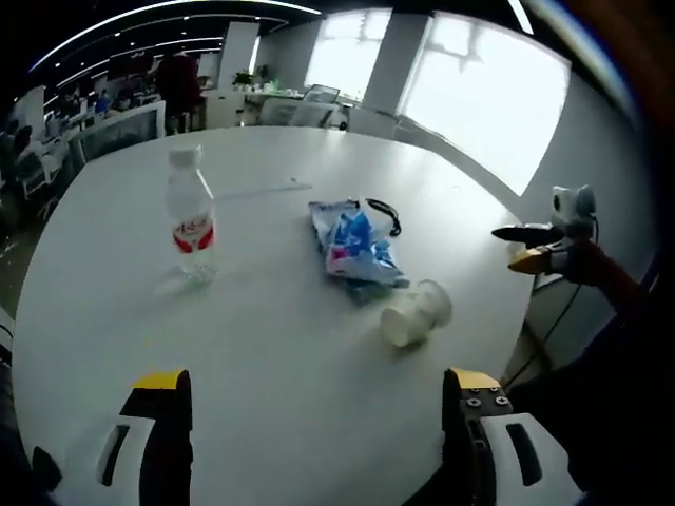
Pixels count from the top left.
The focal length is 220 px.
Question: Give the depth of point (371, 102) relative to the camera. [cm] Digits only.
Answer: 263.9

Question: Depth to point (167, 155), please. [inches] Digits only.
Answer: 20.1

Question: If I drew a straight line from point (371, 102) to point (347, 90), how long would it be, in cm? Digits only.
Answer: 61.8

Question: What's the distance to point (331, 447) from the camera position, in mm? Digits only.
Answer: 183

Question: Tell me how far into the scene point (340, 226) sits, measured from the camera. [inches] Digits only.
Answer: 14.1

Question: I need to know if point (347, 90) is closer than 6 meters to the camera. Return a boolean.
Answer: True

